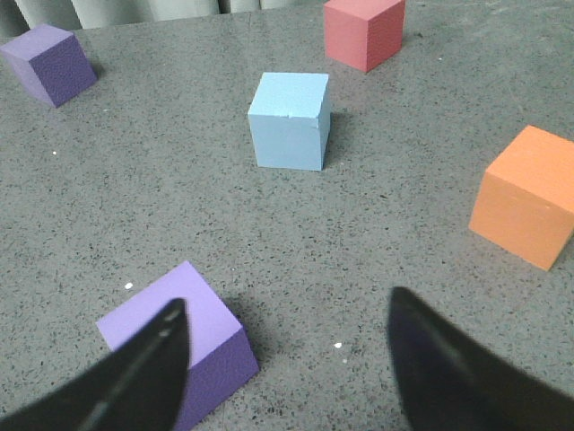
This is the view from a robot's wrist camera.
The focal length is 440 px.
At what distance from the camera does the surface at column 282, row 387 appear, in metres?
~0.274 metres

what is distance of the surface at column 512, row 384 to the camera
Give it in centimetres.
~7.0 centimetres

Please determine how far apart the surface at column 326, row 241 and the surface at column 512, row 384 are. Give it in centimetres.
~27.2 centimetres

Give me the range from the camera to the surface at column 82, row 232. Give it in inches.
~14.7 inches

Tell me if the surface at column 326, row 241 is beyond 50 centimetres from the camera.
no

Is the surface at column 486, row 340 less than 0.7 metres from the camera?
yes

